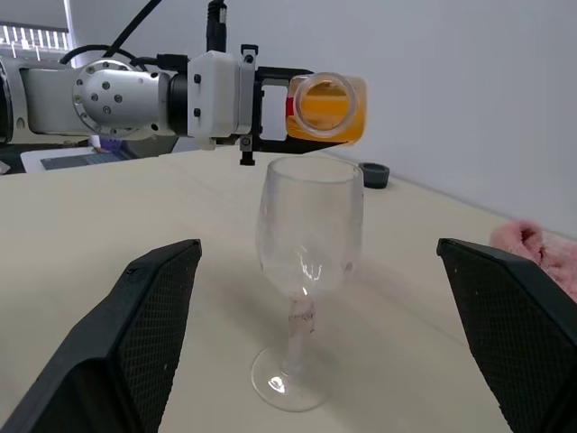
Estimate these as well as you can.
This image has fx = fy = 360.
Which has the larger depth value, pixel (527, 371) or the small dark lid seen at (373, 173)?

small dark lid seen at (373, 173)

What's the camera's distance to pixel (397, 387)? (in centimeters) No need to be exact. Number only.

28

Pixel (196, 81) from the small dark lid seen at (373, 173), distance? (in centimeters) No need to be exact. Number only.

52

Of the two, pixel (164, 278) and pixel (23, 87), which one is farther back?

pixel (23, 87)

What distance separates pixel (311, 292) from the camera? (in centimeters) No need to be exact. Number only.

23

I'd like to know which is nearer the camera: pixel (184, 303) or pixel (196, 81).

pixel (184, 303)

